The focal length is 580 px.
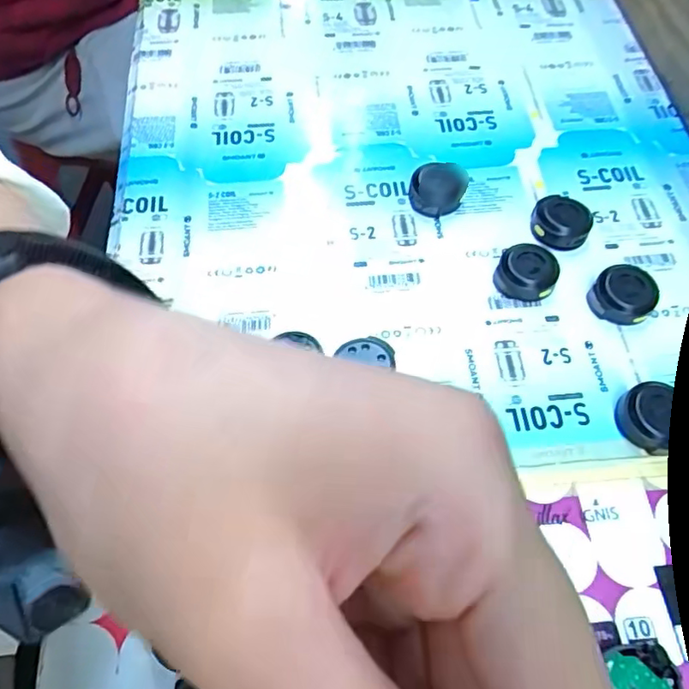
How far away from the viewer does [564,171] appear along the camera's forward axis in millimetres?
335

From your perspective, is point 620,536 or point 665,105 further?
point 665,105

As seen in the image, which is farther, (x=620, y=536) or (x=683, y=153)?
(x=683, y=153)

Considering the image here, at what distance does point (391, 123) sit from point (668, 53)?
0.187 m

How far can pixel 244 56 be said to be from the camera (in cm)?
38.8

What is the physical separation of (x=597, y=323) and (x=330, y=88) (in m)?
0.222

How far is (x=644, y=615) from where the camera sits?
22.3 cm

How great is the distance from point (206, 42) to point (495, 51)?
0.196m

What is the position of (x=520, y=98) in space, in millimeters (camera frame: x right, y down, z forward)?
(112, -157, 367)

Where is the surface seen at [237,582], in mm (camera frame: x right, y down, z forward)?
(-13, 30, 73)

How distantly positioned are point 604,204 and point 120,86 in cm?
55.5

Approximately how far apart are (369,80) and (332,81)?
2.5 centimetres

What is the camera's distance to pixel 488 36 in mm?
403

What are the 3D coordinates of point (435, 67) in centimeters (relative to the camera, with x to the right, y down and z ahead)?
(6.0, -18.3, 38.0)

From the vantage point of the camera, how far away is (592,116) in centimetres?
35.9

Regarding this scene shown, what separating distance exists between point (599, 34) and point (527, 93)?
0.086 metres

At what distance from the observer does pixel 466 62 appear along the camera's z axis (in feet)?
1.258

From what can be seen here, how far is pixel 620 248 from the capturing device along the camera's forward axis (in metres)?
0.311

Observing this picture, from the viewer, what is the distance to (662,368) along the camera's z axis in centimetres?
28.0

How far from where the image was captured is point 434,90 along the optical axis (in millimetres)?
370

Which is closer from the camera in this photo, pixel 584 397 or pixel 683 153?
pixel 584 397

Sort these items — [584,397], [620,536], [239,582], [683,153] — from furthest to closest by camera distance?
[683,153]
[584,397]
[620,536]
[239,582]

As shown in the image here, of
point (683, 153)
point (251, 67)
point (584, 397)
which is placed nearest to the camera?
point (584, 397)
